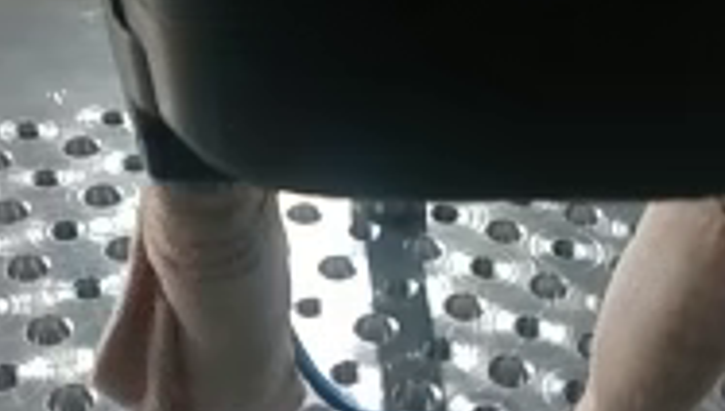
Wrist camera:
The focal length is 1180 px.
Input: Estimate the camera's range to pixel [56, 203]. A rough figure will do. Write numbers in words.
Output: twenty-six centimetres
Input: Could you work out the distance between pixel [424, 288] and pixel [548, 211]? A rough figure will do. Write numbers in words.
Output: four centimetres
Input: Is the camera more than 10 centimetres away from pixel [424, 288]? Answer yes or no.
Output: yes
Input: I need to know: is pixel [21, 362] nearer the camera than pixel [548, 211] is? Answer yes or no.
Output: yes
